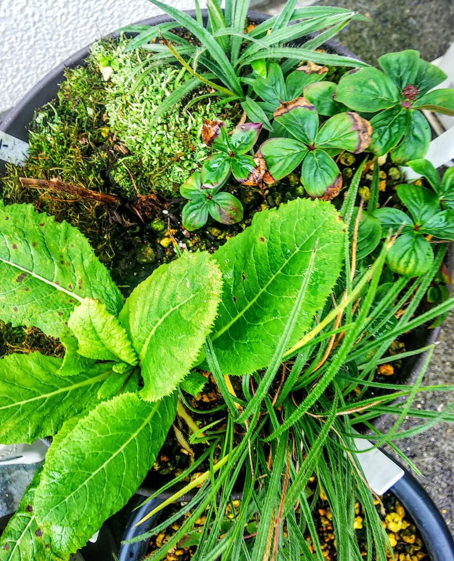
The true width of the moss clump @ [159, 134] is 7.2 cm.
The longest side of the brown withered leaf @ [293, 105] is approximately 1.9 cm.
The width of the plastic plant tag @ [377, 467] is 1.7 cm.
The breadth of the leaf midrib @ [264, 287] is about 0.2 cm.
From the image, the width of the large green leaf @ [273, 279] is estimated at 5.3 cm.
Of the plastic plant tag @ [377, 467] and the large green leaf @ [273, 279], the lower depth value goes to the large green leaf.
